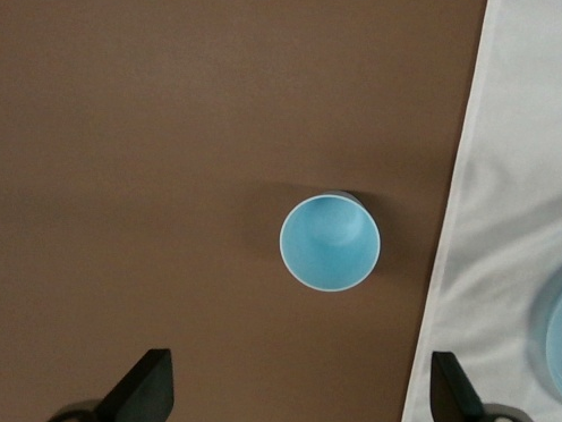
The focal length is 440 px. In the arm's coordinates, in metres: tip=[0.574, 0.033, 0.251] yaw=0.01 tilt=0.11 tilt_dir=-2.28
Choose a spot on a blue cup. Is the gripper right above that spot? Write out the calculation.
Blue cup: at (329, 234)
Where the gripper would land: (337, 230)
Offset right in the picture: about -0.008 m
Offset up in the picture: about -0.004 m
Picture right, in the arm's axes = (cos(yaw), sin(yaw)) = (cos(0.01), sin(0.01)) = (1.000, 0.010)
Picture up, in the arm's axes = (-sin(yaw), cos(yaw)) = (-0.010, 1.000)
Move = offset right * picture right + offset up * picture up = -0.008 * (1.000, 0.010) + (-0.004) * (-0.010, 1.000) = (-0.008, -0.004) m
Goal = tip + move = (0.574, 0.033) + (-0.008, -0.004) = (0.566, 0.029) m
Distance to move = sqrt((-0.008)^2 + (-0.004)^2) = 0.009 m
Lined up (within 0.02 m)? 0.009 < 0.02, so yes
